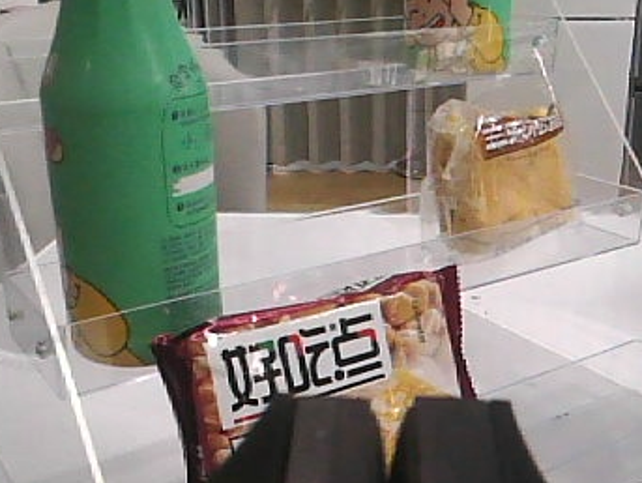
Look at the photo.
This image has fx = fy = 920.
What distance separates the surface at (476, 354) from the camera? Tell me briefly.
62.5 centimeters.

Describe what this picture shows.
Dark gripper fingers are in front of a maroon snack packet with Chinese writing, with a green bottle and a wrapped bread-like item on clear shelves around it.

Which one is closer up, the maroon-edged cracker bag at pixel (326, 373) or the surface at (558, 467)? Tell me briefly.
The maroon-edged cracker bag at pixel (326, 373) is closer.

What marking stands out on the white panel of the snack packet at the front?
large black Chinese characters

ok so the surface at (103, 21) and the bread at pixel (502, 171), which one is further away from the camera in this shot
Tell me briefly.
I think the bread at pixel (502, 171).

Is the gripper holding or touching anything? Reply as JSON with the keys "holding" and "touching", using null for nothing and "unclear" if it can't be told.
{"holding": null, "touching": "unclear"}

